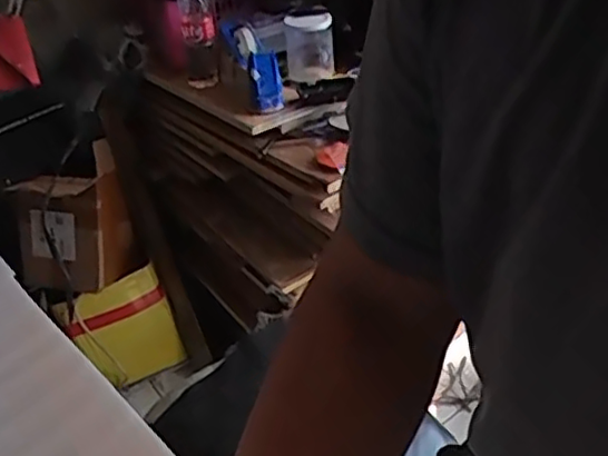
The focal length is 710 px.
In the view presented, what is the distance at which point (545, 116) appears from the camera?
226mm

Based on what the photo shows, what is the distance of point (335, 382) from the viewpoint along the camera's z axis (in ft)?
1.324

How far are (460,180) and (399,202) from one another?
0.152ft

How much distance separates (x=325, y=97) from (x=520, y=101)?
0.996 meters

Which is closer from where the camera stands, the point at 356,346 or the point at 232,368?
the point at 356,346

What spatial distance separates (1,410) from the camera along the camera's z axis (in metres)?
0.606

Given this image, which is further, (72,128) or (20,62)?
(72,128)

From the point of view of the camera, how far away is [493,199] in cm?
26.6

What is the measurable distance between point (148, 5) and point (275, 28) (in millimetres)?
235

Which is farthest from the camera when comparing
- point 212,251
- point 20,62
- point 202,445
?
point 212,251

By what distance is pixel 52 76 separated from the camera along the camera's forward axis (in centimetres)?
126.8

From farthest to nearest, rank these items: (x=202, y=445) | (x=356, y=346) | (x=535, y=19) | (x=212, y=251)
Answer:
(x=212, y=251) → (x=202, y=445) → (x=356, y=346) → (x=535, y=19)

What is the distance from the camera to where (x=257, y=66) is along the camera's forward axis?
1.130 m

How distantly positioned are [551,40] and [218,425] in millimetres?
847

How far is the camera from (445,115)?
277mm

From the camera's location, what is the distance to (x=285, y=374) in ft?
1.327

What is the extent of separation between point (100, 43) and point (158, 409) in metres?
0.689

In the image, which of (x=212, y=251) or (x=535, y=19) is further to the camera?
(x=212, y=251)

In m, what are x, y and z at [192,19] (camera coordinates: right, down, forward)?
(-0.191, -0.357, 1.195)

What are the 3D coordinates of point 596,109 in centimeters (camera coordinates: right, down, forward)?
(8.7, -3.5, 21.1)

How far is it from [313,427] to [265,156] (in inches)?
31.65

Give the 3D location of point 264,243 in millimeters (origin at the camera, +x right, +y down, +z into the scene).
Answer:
(-83, 31, 1474)

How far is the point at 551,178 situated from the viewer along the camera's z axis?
23.3 centimetres
